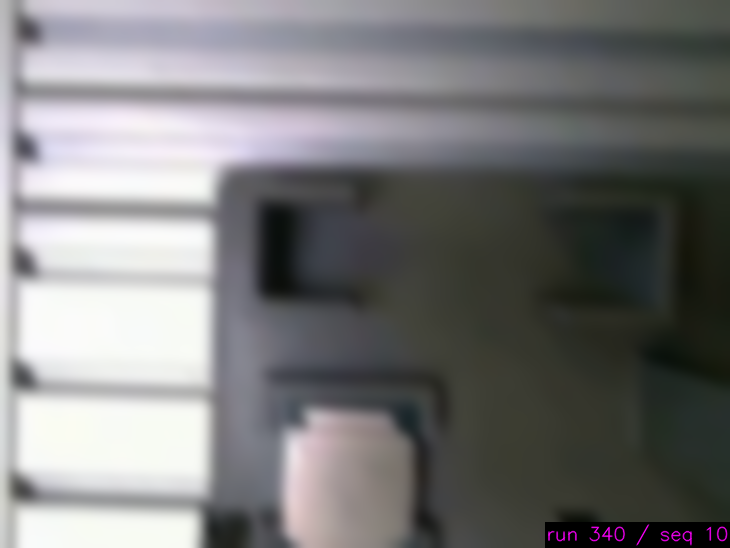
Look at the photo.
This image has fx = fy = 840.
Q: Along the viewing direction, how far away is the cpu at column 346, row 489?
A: 268 mm
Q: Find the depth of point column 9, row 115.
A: 284 mm
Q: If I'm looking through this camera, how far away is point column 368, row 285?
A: 281 mm
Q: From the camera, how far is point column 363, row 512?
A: 268 mm
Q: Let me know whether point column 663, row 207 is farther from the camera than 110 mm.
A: yes
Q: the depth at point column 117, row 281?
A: 287 mm
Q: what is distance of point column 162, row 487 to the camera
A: 290 mm
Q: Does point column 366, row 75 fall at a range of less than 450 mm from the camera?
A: yes
